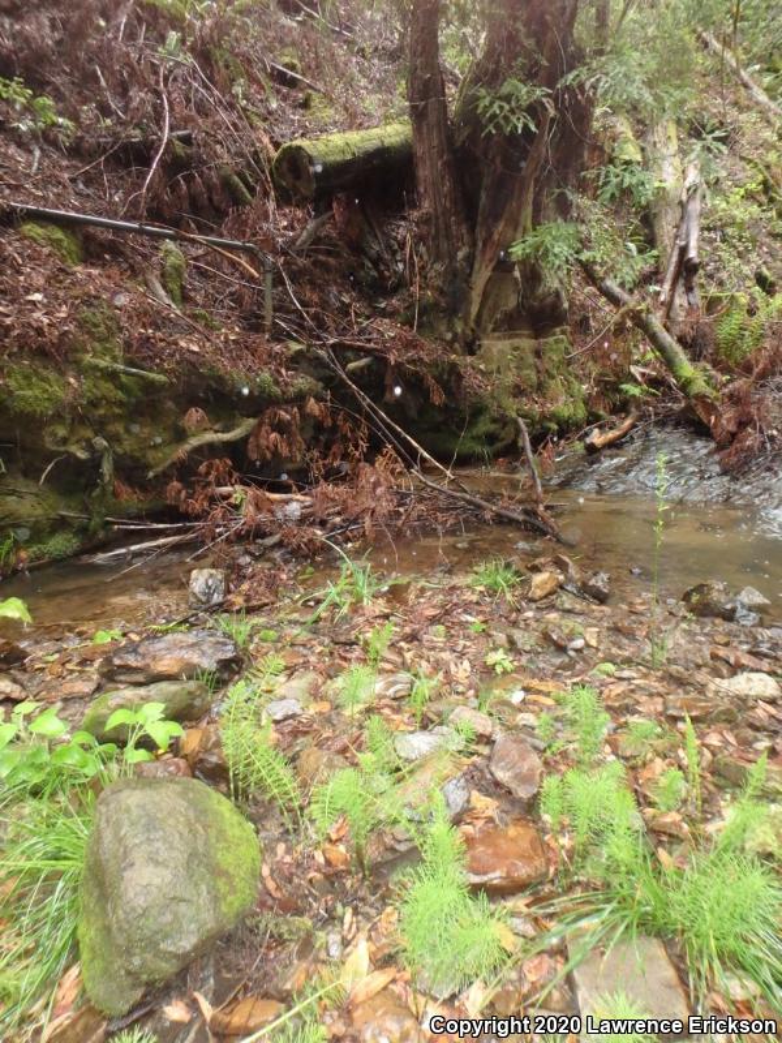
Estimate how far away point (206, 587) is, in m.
3.56
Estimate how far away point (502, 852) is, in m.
1.65
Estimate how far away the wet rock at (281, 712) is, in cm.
246.1
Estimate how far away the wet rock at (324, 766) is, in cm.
209.4
